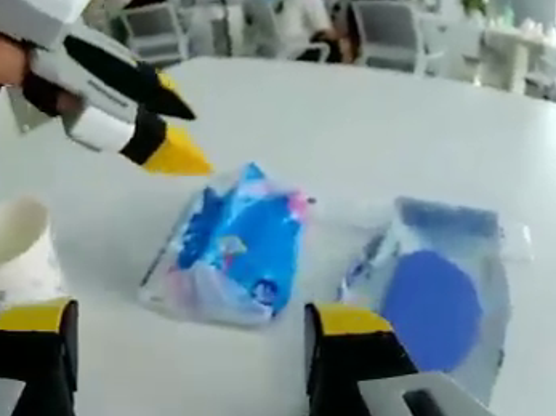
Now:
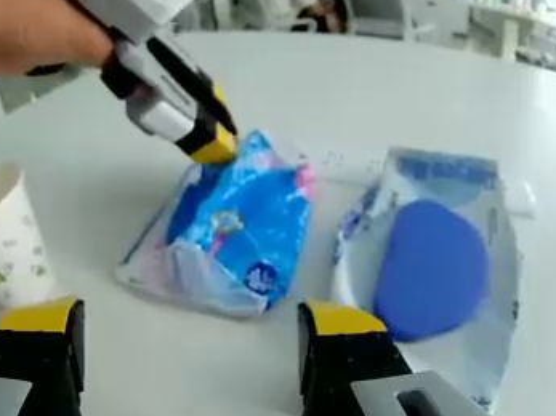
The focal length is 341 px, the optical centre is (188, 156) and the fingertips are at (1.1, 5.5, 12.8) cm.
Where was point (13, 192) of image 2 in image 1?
[40, 239]
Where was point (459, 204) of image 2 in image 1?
[456, 253]
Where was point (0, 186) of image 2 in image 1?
[27, 231]
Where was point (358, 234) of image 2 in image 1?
[360, 282]
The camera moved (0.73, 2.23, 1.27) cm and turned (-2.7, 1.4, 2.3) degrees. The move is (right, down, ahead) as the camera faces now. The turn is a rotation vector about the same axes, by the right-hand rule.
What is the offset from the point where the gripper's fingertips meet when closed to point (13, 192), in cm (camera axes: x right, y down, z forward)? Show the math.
Match in image 1: (40, 239)
Lens distortion: too large to triangulate
Depth by eye: about 16.7 cm
Right of the camera: about -9.5 cm
Down from the camera: about 2.0 cm
From the fingertips = (right, down, depth) - fingertips = (-9.5, 2.0, 16.7) - (1.1, 5.5, 12.8) = (-10.6, -3.5, 3.9) cm
Between the fingers? no
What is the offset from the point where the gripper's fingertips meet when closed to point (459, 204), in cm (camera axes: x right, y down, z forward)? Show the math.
Match in image 1: (456, 253)
Lens distortion: too large to triangulate
Depth by eye: about 18.6 cm
Right of the camera: about 19.5 cm
Down from the camera: about 3.5 cm
From the fingertips = (right, down, depth) - fingertips = (19.5, 3.5, 18.6) - (1.1, 5.5, 12.8) = (18.4, -2.0, 5.8) cm
Between the fingers? no
